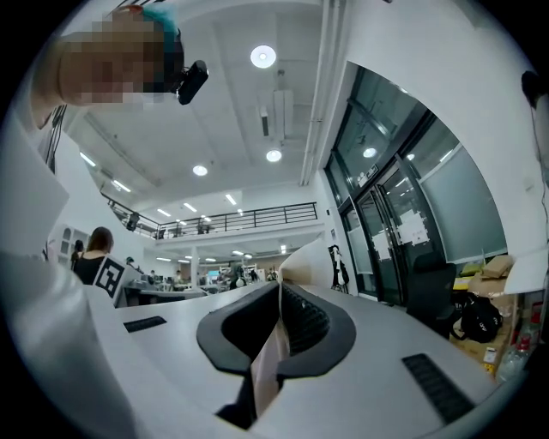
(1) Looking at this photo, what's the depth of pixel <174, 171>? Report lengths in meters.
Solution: 5.691m
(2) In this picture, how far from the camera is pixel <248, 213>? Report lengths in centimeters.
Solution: 590.9cm
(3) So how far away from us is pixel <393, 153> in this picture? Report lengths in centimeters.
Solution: 170.5cm
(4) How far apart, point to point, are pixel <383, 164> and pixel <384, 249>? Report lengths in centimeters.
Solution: 178.4cm
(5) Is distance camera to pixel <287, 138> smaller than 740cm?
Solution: Yes
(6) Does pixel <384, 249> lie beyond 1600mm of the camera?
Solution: Yes
